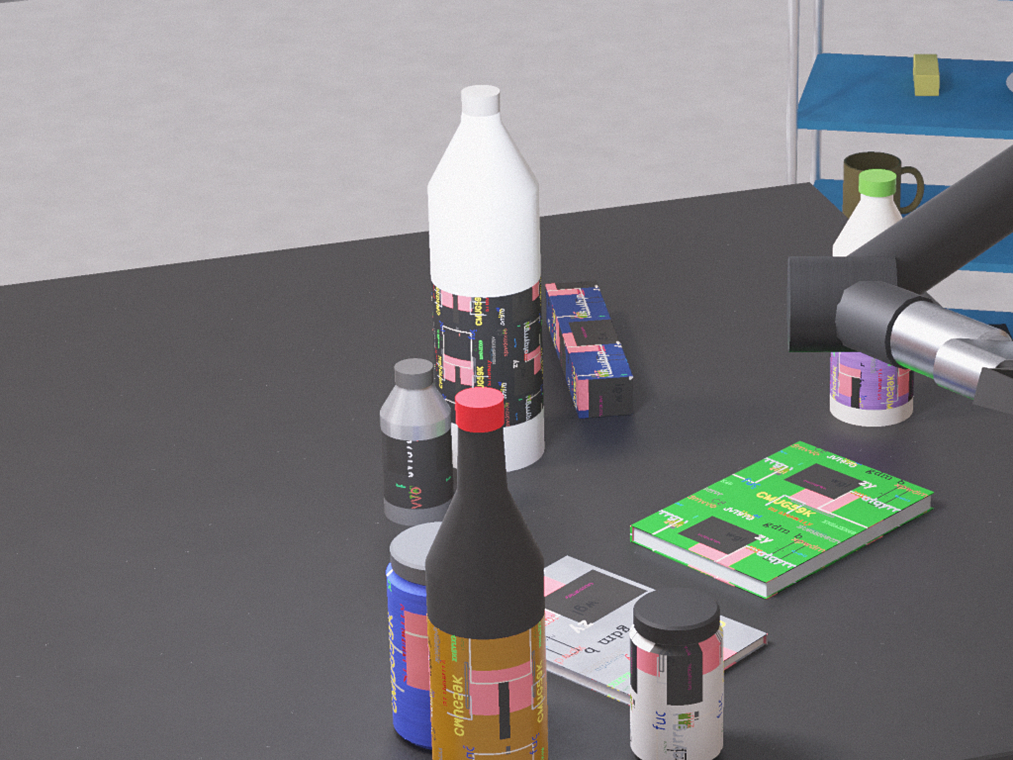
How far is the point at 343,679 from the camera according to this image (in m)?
2.213

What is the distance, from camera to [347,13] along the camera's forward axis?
6508 mm

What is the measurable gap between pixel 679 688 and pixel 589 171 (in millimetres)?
3614

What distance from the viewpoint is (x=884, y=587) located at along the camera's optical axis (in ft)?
7.607

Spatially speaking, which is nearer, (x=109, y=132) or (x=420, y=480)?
(x=420, y=480)

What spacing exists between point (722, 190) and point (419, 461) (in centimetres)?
317.7

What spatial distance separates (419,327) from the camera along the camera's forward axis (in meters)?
2.782

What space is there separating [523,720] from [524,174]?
1.914 ft

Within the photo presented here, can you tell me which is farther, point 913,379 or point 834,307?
point 913,379

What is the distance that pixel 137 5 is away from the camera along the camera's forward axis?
659.3 cm

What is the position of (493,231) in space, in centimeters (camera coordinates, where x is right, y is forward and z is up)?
(-1.0, 242.2, 11.6)

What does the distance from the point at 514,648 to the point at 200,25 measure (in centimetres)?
463.1

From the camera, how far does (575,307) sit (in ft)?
8.928

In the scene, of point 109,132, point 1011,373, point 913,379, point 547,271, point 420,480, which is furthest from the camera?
point 109,132

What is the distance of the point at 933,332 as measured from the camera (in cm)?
201.7

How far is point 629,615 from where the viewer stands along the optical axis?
2.270m

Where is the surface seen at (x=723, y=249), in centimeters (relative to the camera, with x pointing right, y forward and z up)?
(20.5, 293.0, 12.3)
